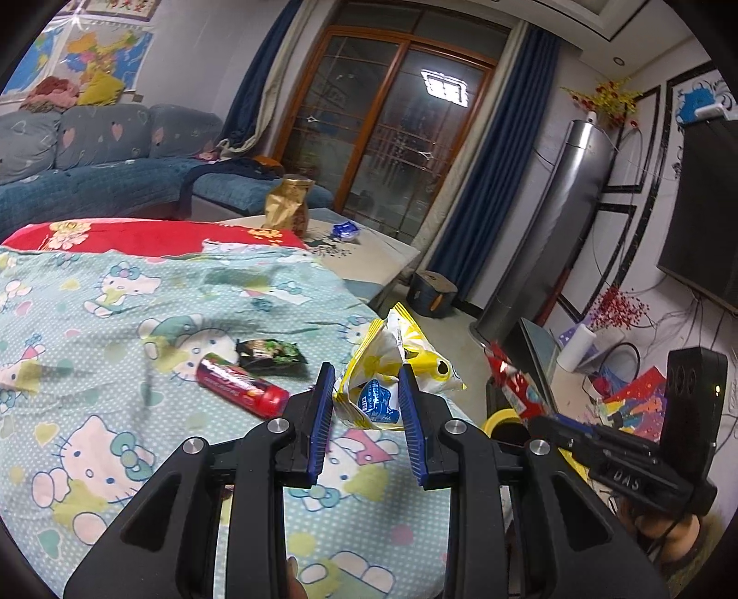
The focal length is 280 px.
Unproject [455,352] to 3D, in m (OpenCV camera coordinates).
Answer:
(0.538, 0.303, 1.670)

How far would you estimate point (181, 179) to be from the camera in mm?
1612

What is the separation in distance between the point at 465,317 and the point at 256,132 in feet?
8.029

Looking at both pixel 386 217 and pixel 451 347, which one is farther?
pixel 386 217

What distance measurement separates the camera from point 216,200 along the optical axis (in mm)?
1578

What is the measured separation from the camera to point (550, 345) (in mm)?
1108

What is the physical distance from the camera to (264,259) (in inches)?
19.88

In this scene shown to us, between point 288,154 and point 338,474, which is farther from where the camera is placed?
point 288,154

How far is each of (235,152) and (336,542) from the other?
8.820ft

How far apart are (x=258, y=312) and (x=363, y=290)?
0.606 m

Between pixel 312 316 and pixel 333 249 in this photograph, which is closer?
pixel 312 316

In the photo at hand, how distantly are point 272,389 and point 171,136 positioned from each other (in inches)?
111.59

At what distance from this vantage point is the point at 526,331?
117.6cm

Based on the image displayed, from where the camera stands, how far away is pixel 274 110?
2142 millimetres

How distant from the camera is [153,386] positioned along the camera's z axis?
0.676ft

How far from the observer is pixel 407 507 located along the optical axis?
0.661 feet

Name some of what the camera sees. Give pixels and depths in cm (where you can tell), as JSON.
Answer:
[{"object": "bed", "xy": [92, 323]}, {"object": "yellow snack bag", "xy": [392, 373], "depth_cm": 10.9}, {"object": "red tube", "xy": [240, 385], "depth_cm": 23.7}, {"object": "dark packet", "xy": [270, 353], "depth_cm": 30.0}]

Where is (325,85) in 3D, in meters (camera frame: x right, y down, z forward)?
(-0.402, -2.082, 2.112)
